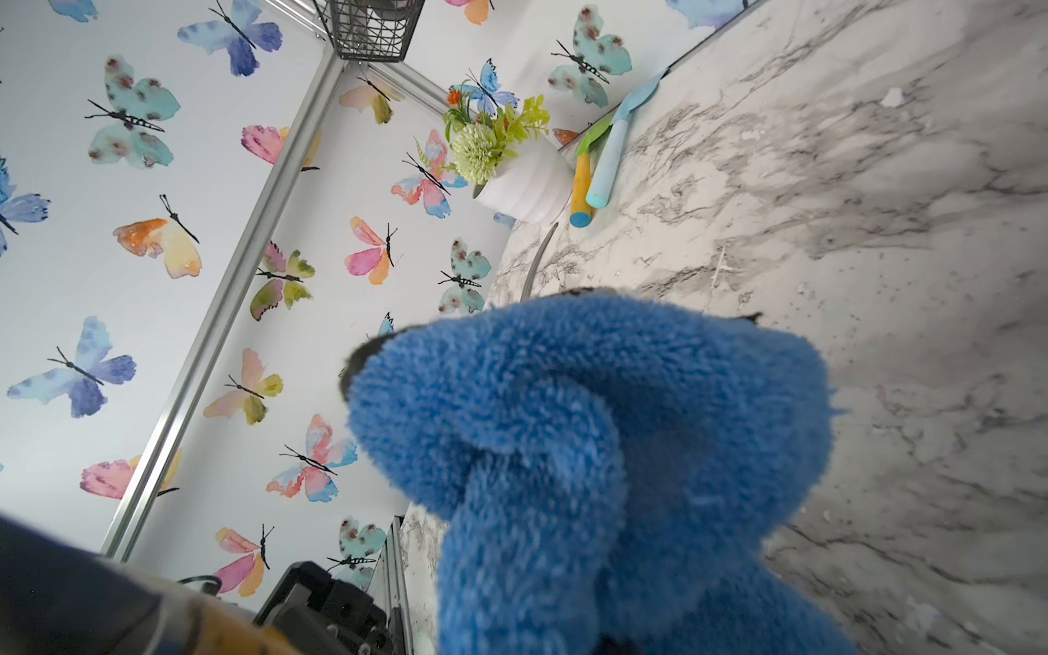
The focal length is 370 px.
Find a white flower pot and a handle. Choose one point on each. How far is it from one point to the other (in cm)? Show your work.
White flower pot: at (525, 192), depth ≈ 49.7 cm
Handle: at (606, 173), depth ≈ 41.9 cm
Offset across the image ≈ 9.2 cm
Depth offset = 49.7 - 41.9 = 7.8 cm
Distance = sqrt(offset across the image^2 + depth offset^2) = sqrt(9.2^2 + 7.8^2) = 12.1 cm
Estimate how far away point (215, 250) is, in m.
0.592
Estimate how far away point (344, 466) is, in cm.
68.6
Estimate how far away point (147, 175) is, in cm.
55.5
